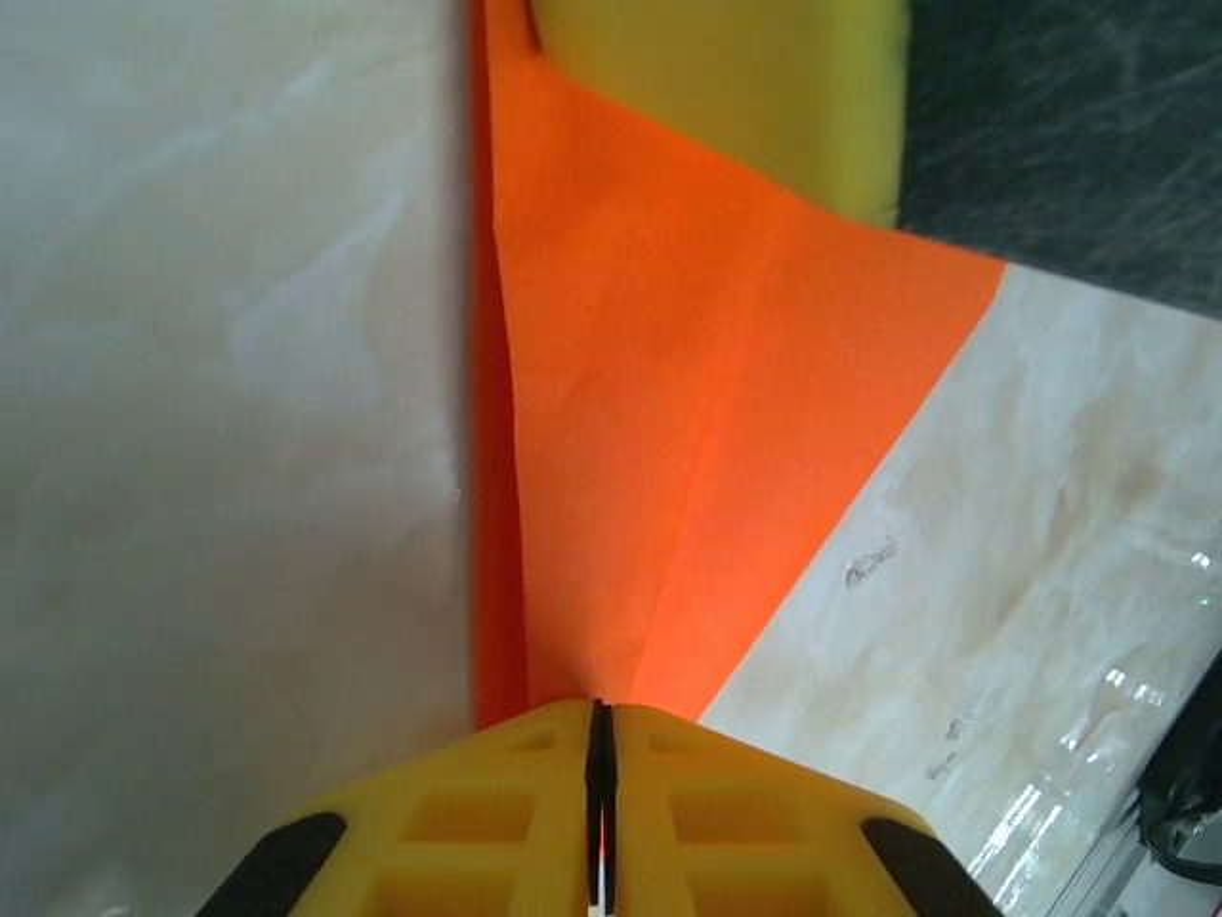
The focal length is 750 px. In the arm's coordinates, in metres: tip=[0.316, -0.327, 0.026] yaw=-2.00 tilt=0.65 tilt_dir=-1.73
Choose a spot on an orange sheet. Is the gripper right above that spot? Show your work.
Orange sheet: pixel (728, 348)
Going straight down, the gripper lands at: (567, 706)
Error right in the picture: about 0.025 m
Error up in the picture: about 0.047 m
Picture right, in the arm's axes = (cos(yaw), sin(yaw)) = (cos(-2.00), sin(-2.00)) = (-0.416, -0.909)
Picture up, in the arm's axes = (-sin(yaw), cos(yaw)) = (0.909, -0.416)
Move = error right * picture right + error up * picture up = 0.025 * (-0.416, -0.909) + 0.047 * (0.909, -0.416) = (0.032, -0.042) m
Target = tip + move = (0.316, -0.327) + (0.032, -0.042) = (0.348, -0.369) m
Length of the move = sqrt(0.032^2 + (-0.042)^2) = 0.053 m
Lined up (within 0.02 m)? 0.053 >= 0.02, so no
